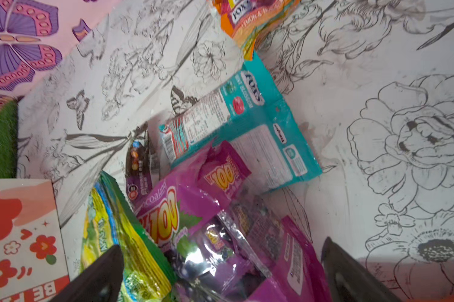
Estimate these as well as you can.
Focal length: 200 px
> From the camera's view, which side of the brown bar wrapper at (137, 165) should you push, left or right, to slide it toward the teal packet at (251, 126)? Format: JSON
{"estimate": "left"}
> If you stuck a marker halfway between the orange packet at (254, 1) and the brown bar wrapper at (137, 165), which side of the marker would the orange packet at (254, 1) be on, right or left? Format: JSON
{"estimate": "right"}
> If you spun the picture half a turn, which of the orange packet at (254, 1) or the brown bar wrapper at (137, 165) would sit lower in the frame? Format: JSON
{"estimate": "the orange packet"}
